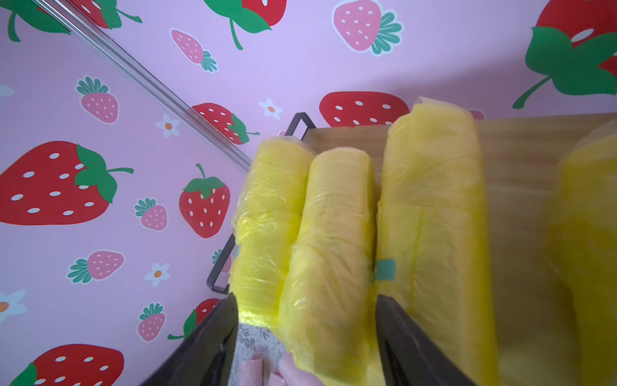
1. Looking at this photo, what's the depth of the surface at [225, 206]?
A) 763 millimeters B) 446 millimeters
A)
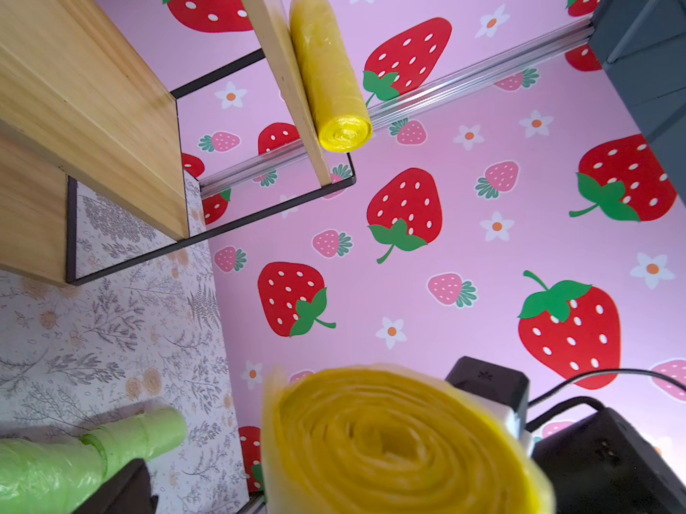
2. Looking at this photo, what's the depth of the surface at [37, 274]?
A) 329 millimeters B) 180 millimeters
A)
